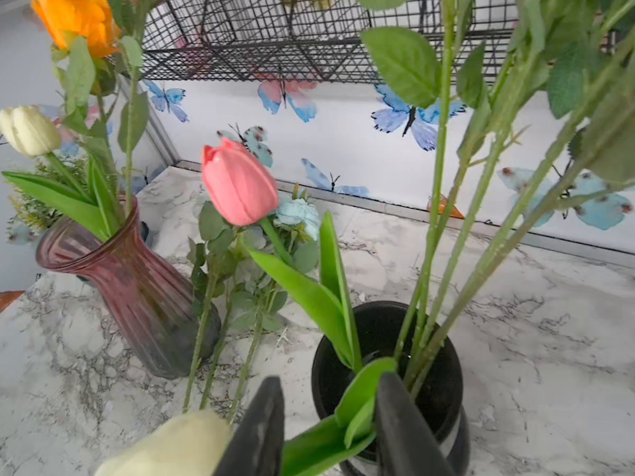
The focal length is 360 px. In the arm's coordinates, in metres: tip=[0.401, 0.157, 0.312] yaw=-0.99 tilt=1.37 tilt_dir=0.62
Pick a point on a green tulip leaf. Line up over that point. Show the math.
Green tulip leaf: at (353, 407)
Spot straight below the gripper: below the image
Offset right in the image ≈ 0.000 m
Offset up in the image ≈ 0.027 m
Image right, in the arm's axes = (cos(yaw), sin(yaw)) = (cos(-0.99), sin(-0.99)) = (0.549, -0.836)
Image up, in the arm's axes = (-sin(yaw), cos(yaw)) = (0.836, 0.549)
Move = offset right · image right + offset up · image up = 0.000 · (0.549, -0.836) + 0.027 · (0.836, 0.549) = (0.023, 0.015) m
Target = tip + move = (0.401, 0.157) + (0.023, 0.015) = (0.424, 0.172) m
Length of the move = √(0.023² + 0.015²) = 0.027 m
Lined up to begin with (within 0.02 m)? 0.027 ≥ 0.02, so no
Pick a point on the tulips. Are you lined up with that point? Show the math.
Tulips: at (239, 181)
Spot straight below the gripper: below the image
Offset right in the image ≈ -0.043 m
Offset up in the image ≈ 0.104 m
Image right, in the arm's axes = (cos(yaw), sin(yaw)) = (cos(-0.99), sin(-0.99)) = (0.549, -0.836)
Image up, in the arm's axes = (-sin(yaw), cos(yaw)) = (0.836, 0.549)
Move = offset right · image right + offset up · image up = -0.043 · (0.549, -0.836) + 0.104 · (0.836, 0.549) = (0.063, 0.093) m
Target = tip + move = (0.401, 0.157) + (0.063, 0.093) = (0.464, 0.250) m
Length of the move = √(0.063² + 0.093²) = 0.112 m
Lined up (within 0.02 m)? 0.112 ≥ 0.02, so no
